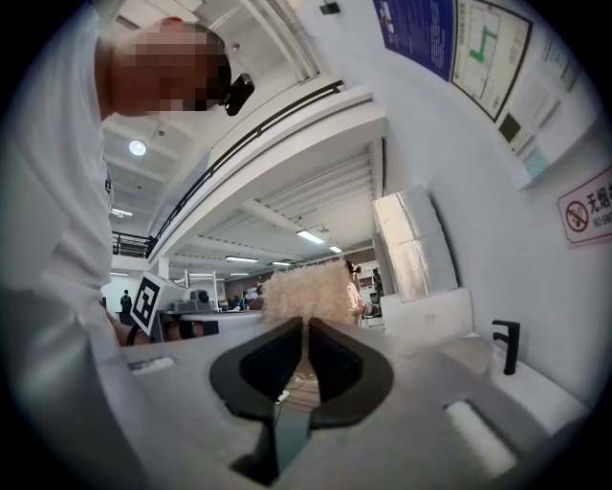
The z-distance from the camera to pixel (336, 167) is 188.8 centimetres.
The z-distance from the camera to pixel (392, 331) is 65.5 centimetres.
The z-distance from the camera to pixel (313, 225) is 374.4 centimetres.
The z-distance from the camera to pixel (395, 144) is 101.4 centimetres.
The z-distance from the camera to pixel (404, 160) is 98.4 centimetres.
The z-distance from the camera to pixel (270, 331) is 8.1 centimetres.
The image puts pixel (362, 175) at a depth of 212.0 centimetres.
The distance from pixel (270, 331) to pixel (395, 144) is 154.1 centimetres.
